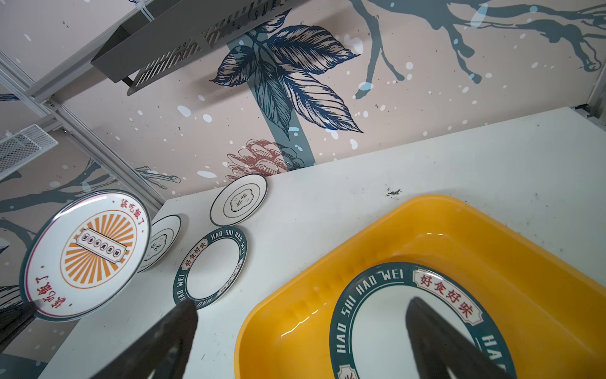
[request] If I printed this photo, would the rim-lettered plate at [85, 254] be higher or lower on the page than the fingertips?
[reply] Higher.
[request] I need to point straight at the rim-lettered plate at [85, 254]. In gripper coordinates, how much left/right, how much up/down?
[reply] 327 mm to the left; 138 mm down.
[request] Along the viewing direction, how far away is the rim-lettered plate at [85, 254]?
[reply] 318 mm.
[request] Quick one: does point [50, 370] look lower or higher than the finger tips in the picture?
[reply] Lower.
